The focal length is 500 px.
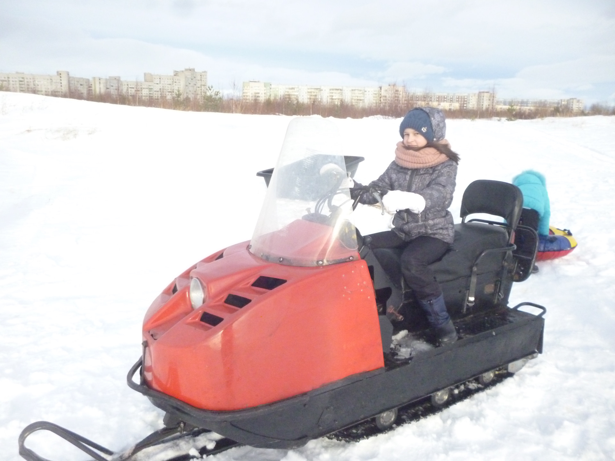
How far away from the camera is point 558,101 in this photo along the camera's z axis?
33.2 meters

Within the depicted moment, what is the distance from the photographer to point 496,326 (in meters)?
2.86

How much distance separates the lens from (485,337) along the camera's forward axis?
271cm

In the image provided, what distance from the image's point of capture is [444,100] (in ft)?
109

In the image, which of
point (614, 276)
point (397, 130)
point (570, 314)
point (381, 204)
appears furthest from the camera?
point (397, 130)

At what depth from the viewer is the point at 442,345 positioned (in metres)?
2.58

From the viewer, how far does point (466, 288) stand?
2885 millimetres

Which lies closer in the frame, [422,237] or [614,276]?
[422,237]

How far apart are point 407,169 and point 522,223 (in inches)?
96.9

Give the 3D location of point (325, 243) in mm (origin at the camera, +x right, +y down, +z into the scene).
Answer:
(79, 57, 2178)

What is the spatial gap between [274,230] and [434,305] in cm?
93

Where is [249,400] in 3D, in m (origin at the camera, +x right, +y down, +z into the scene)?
(-0.23, 0.66, 1.93)

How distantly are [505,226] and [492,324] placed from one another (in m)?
0.63

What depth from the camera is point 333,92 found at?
32438 millimetres

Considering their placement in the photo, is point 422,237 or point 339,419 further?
point 422,237

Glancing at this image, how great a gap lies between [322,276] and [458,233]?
1.25 m

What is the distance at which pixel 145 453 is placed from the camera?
2.22 metres

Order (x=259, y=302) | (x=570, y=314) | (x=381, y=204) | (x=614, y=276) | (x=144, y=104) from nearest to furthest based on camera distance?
(x=259, y=302) → (x=381, y=204) → (x=570, y=314) → (x=614, y=276) → (x=144, y=104)

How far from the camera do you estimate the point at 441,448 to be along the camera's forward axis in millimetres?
2283

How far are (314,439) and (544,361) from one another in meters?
1.65

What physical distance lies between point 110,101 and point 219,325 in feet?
68.2

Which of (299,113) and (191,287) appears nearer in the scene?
(191,287)

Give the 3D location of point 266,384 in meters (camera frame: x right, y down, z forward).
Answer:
(-0.16, 0.61, 1.95)
